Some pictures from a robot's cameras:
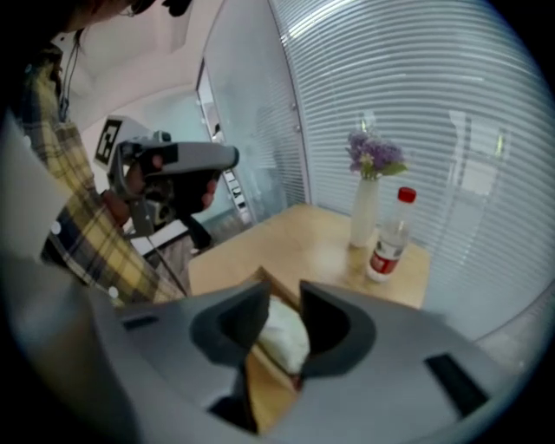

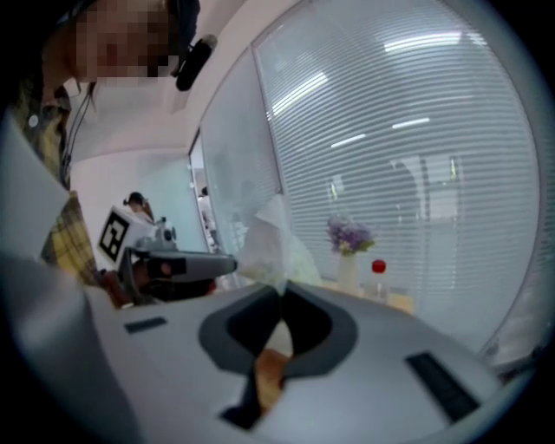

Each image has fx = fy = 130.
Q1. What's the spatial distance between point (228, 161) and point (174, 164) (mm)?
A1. 1708

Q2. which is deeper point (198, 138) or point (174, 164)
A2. point (174, 164)

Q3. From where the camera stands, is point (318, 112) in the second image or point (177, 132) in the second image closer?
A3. point (318, 112) in the second image

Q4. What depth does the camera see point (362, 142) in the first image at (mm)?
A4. 214

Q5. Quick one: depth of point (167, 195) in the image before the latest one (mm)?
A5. 139

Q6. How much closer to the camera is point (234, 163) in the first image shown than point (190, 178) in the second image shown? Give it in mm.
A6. 1831

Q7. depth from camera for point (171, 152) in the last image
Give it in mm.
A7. 1728

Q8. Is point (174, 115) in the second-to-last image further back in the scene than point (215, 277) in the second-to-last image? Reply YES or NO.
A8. YES

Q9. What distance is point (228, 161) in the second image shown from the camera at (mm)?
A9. 923

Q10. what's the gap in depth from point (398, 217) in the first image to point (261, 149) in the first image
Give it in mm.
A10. 596

